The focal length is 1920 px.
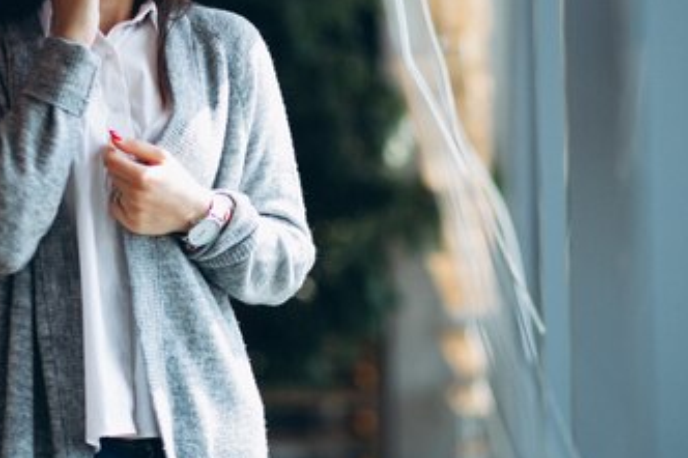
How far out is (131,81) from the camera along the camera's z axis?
199 centimetres

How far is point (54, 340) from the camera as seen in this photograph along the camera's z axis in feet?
6.07

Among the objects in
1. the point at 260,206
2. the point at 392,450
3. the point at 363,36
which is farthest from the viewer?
the point at 392,450

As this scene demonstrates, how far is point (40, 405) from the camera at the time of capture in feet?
6.10

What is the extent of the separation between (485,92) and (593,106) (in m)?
5.91

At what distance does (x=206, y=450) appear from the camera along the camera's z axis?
1862 millimetres

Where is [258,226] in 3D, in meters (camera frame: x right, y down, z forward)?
(-0.08, 0.00, 1.90)

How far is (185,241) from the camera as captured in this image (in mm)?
1882

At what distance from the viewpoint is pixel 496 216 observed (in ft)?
10.3

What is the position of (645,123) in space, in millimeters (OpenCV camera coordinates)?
(274, -96, 1754)

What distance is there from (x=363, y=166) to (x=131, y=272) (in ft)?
25.8

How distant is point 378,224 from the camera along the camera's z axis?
31.6ft

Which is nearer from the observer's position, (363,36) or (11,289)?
(11,289)

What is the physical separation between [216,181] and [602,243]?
159 cm

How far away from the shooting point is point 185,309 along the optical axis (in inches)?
74.4

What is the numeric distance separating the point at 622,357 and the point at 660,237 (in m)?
2.12

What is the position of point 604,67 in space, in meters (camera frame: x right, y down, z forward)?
(0.42, -0.26, 3.09)

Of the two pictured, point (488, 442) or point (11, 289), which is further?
point (488, 442)

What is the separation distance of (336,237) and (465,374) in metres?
3.65

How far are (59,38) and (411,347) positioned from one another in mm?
12489

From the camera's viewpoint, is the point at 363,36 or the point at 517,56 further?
the point at 363,36

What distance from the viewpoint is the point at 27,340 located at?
186 cm

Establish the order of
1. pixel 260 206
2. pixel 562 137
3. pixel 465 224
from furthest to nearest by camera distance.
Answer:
1. pixel 465 224
2. pixel 562 137
3. pixel 260 206
